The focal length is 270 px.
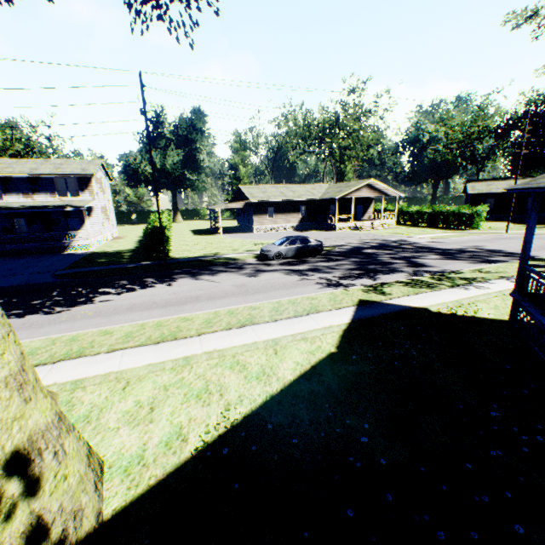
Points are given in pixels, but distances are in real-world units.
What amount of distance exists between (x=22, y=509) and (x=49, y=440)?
2.08 ft

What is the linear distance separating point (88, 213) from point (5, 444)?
35.8 meters

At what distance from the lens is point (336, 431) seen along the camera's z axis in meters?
5.22

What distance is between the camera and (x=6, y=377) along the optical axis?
2887mm

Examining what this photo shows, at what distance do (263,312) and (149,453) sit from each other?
6.39 metres

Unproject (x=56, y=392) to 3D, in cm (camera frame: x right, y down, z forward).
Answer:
(-527, 292, 665)

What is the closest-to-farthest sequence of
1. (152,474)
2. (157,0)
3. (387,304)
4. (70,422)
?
(70,422) → (152,474) → (387,304) → (157,0)

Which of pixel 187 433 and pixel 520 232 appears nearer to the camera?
pixel 187 433

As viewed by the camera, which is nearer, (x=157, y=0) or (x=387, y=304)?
(x=387, y=304)

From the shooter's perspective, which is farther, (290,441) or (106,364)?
(106,364)

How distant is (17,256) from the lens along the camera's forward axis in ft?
86.1

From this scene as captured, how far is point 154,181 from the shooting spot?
1789cm

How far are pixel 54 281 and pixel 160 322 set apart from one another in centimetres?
1137

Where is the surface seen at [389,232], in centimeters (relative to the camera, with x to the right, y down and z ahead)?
(1458, -493, 3394)

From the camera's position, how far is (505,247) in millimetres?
22391

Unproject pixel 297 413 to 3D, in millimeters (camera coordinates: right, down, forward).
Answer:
(530, 2974, 5750)

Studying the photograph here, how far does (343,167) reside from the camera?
7012 centimetres

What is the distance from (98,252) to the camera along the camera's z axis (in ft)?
88.7

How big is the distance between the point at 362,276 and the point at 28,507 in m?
15.1

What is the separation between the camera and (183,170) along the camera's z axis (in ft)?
191

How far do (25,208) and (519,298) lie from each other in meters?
36.7

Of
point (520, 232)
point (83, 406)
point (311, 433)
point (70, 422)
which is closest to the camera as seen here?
point (70, 422)

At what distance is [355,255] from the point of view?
21375 millimetres
